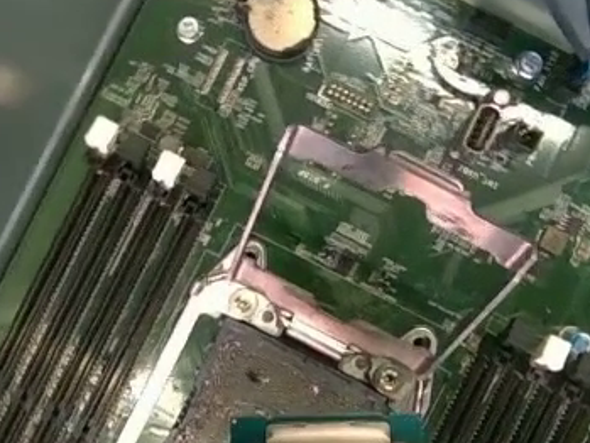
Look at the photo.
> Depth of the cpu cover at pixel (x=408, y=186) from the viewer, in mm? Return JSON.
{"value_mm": 197}
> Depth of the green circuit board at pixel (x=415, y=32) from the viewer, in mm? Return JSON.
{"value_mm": 199}
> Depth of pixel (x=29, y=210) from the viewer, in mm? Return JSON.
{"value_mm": 196}
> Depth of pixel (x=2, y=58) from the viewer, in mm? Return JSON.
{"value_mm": 149}
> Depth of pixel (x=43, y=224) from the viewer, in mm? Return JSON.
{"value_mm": 197}
